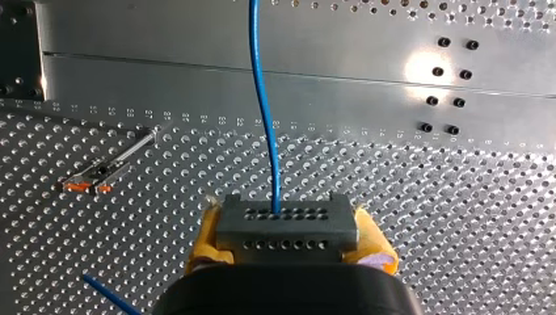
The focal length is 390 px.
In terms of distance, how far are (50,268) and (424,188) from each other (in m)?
0.466

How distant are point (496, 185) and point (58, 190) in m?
0.510

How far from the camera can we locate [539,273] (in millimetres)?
501

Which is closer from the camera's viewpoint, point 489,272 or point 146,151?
point 146,151

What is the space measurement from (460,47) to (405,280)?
0.931 feet

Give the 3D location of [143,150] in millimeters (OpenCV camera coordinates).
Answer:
(-154, -21, 447)

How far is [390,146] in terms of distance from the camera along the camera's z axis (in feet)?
1.477

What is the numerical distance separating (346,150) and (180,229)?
0.220m

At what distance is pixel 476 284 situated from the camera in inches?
19.88

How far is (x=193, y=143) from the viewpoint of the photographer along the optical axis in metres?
0.445

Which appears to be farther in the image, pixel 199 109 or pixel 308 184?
pixel 308 184

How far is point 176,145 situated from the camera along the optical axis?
1.470 feet

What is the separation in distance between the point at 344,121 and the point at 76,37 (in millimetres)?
294

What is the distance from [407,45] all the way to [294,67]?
11.9cm

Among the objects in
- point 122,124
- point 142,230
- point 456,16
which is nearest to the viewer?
point 456,16

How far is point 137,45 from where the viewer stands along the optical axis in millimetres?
411

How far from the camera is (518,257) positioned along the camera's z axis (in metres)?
0.494

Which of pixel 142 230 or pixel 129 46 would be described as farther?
pixel 142 230

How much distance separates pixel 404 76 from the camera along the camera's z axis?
0.424m

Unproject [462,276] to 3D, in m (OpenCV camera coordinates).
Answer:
(0.231, 0.137, 0.503)

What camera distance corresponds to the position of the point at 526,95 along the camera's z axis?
0.431 m

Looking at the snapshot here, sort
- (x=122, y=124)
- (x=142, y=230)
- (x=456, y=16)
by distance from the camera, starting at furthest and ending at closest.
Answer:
(x=142, y=230), (x=122, y=124), (x=456, y=16)

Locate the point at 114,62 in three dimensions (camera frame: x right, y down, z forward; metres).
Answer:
(-0.173, -0.112, 0.417)
